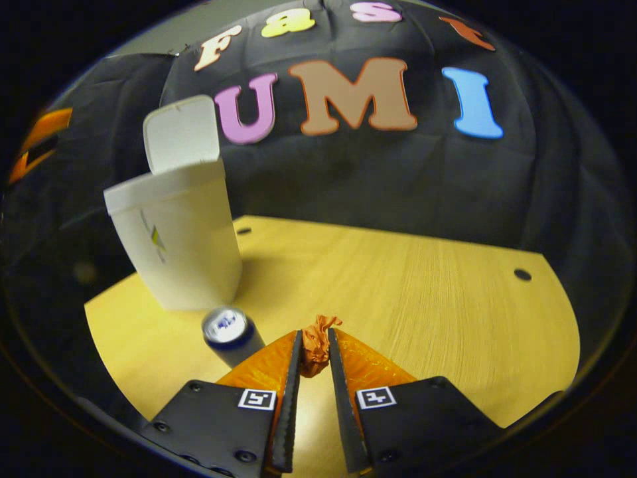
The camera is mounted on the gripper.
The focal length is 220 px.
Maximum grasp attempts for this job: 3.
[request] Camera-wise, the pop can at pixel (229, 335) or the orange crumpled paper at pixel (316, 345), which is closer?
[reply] Of the pop can at pixel (229, 335) and the orange crumpled paper at pixel (316, 345), nearest the camera position is the orange crumpled paper.
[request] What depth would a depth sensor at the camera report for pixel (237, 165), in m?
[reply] The camera is separated from pixel (237, 165) by 0.770 m.
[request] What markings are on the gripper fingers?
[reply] Each finger has a small black-and-white square marker.
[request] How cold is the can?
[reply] I can't tell the can's temperature from a photo.
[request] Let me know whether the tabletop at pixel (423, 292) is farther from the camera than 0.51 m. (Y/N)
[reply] N
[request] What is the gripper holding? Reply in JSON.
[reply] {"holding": "crumpled orange piece"}
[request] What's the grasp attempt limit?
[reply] The limit is 3 grasp attempts.
